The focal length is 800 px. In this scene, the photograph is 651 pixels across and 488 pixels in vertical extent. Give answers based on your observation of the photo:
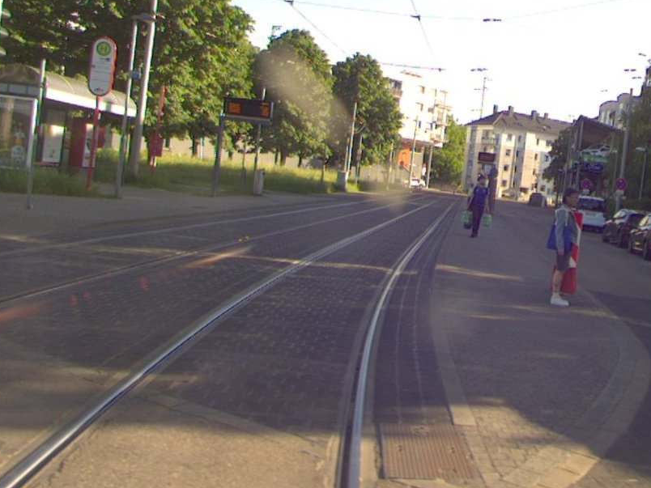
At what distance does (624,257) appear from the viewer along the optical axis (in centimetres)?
2528

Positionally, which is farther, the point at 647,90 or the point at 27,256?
the point at 647,90

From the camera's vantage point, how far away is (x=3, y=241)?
12027 mm

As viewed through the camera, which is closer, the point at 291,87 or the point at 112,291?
the point at 112,291

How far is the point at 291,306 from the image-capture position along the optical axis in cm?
918

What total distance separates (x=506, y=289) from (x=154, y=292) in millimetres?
5418

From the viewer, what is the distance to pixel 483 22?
19.6 metres

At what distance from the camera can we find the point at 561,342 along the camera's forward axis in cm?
831

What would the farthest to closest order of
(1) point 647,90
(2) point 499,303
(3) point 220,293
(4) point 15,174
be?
1. (1) point 647,90
2. (4) point 15,174
3. (2) point 499,303
4. (3) point 220,293

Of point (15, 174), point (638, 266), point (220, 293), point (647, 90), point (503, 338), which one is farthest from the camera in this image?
point (647, 90)

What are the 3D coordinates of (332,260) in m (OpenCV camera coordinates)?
(0.16, 0.28, 14.32)

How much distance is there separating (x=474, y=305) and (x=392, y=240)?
981 centimetres

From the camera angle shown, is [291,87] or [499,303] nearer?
[499,303]

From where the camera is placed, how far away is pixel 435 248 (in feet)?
62.5

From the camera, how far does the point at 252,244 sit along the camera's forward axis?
1550 cm

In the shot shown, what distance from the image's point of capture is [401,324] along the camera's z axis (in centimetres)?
859

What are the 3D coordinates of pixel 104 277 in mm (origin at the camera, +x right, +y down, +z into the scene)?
(-2525, 355, 10125)

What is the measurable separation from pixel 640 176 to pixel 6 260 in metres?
44.2

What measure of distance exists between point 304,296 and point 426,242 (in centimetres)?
1131

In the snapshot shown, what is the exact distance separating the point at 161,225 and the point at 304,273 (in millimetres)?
5932

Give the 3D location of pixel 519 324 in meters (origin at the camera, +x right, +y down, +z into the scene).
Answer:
(2.25, 0.92, 9.11)

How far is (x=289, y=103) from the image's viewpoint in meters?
80.8

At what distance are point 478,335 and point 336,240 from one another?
10.2 metres
